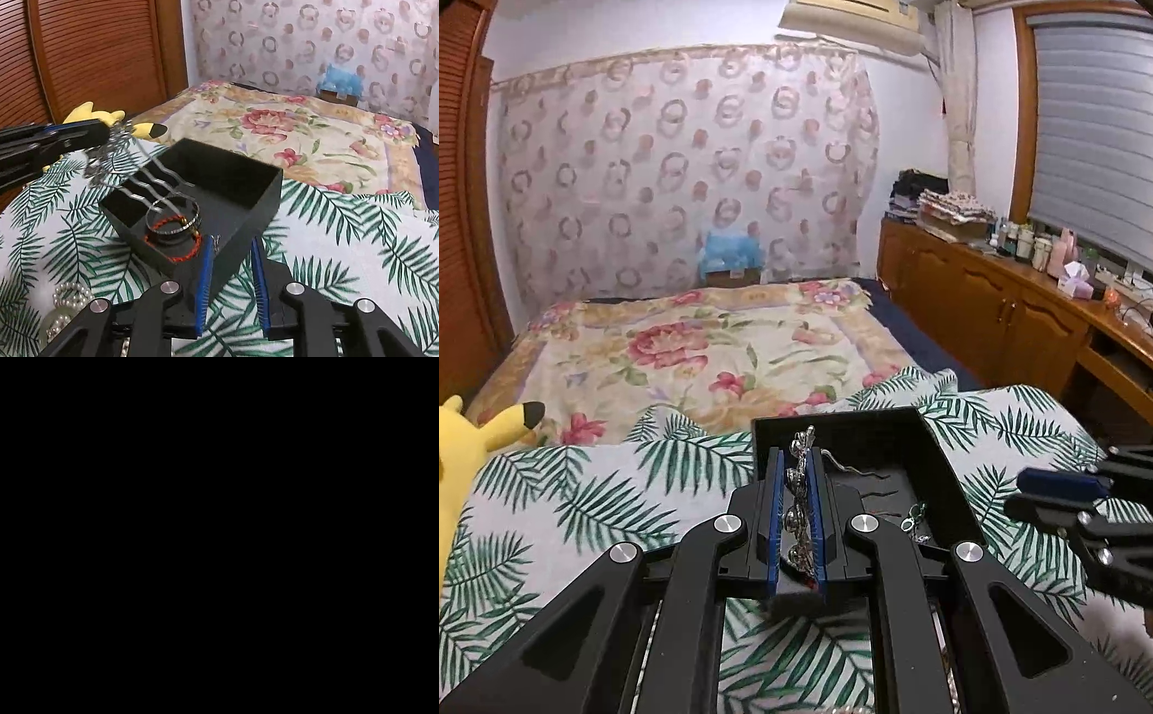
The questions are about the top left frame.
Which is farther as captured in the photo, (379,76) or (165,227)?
(379,76)

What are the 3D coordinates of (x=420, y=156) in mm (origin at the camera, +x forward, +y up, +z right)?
(768, 112, 918)

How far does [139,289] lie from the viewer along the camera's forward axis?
0.188 meters

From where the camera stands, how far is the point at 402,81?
1.289m

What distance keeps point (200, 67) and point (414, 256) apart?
7.870 feet

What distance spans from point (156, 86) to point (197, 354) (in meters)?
1.385

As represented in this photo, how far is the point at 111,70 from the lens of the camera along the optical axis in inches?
38.51

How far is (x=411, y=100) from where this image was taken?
4.320 ft

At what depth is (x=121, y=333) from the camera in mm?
61

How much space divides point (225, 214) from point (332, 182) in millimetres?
556

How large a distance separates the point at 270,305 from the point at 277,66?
2.090m

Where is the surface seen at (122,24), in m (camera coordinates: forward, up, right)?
(0.918, 0.783, -0.503)

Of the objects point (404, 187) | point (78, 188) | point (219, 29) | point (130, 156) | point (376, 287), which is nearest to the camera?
point (376, 287)

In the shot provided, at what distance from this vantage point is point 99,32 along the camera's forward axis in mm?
825

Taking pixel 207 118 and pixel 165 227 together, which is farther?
pixel 207 118

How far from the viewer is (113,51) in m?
0.944

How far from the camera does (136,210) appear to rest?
9.49 inches

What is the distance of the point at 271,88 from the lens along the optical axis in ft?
6.468

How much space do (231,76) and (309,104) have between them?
1154mm

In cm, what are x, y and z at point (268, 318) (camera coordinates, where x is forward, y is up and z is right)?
(6.7, -4.7, 1.6)

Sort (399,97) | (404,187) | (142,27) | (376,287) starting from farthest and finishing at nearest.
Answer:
(399,97) > (142,27) > (404,187) > (376,287)

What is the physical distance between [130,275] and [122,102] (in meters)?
1.121

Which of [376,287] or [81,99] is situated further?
[81,99]
